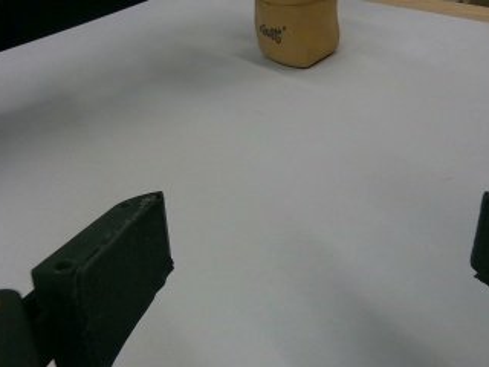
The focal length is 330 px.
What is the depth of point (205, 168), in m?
0.23
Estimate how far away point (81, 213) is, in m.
0.22
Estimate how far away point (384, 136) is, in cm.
23.1
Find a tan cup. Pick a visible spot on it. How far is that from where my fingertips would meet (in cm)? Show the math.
Where the fingertips would meet: at (316, 202), depth ≈ 11.2 cm
Tan cup: at (298, 28), depth ≈ 29.2 cm
Ahead = object depth - fingertip depth = 29.2 - 11.2 = 18.0 cm
Right of the fingertips ≈ -0.1 cm
Down from the fingertips ≈ -14.3 cm
Straight-line distance = √(ahead² + right² + down²) = √(18.0² + (-0.1)² + (-14.3)²) = 23.0 cm
